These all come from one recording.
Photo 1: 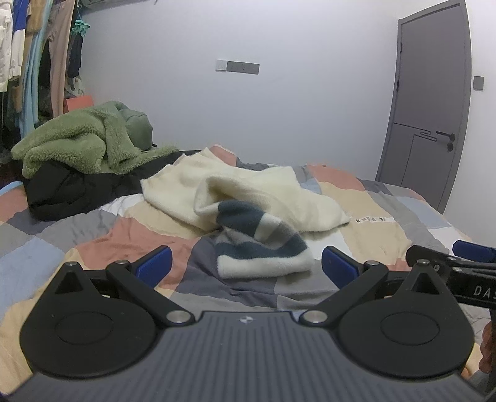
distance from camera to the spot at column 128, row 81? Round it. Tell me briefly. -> Looks like 173 centimetres.
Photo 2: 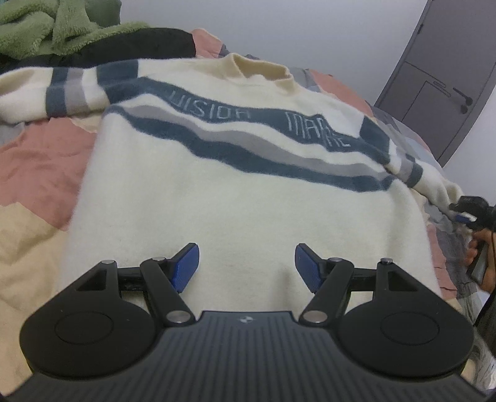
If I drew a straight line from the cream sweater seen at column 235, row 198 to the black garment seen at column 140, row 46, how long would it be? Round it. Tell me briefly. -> Approximately 49 centimetres.
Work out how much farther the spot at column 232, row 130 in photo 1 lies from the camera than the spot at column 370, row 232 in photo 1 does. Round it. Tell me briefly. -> by 132 centimetres
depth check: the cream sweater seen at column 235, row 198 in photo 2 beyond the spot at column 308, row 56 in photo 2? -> No
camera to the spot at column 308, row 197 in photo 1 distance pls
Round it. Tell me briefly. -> Approximately 57 centimetres.
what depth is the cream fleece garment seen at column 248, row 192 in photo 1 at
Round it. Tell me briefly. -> Around 46 centimetres.
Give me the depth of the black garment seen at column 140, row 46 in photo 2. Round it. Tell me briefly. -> Approximately 43 centimetres.
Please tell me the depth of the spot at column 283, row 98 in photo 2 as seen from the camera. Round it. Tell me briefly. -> 46 centimetres or so.
